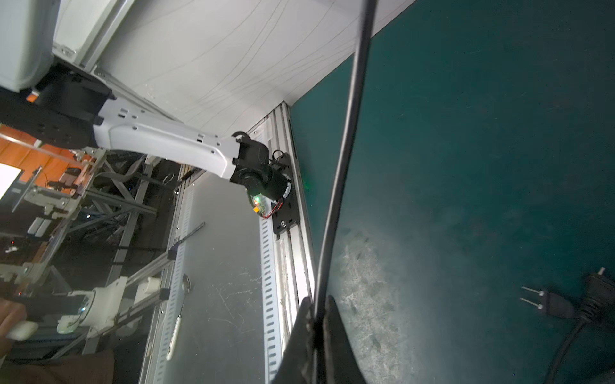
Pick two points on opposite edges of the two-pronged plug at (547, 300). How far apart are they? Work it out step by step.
Real span ≈ 2.4 cm
Edges: (542, 313), (552, 292)
Span in pixels = √((552 − 542)² + (313 − 292)²) = 23 px
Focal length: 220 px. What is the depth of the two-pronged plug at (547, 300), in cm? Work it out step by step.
Distance = focal length × real span ÷ span in pixels = 220 × 2.4 ÷ 23 = 23.0 cm
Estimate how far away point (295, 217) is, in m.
0.47
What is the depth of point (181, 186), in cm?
94.9
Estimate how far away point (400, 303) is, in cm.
30.6
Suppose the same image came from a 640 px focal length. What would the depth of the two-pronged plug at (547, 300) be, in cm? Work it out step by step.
Distance = focal length × real span ÷ span in pixels = 640 × 2.4 ÷ 23 = 66.8 cm
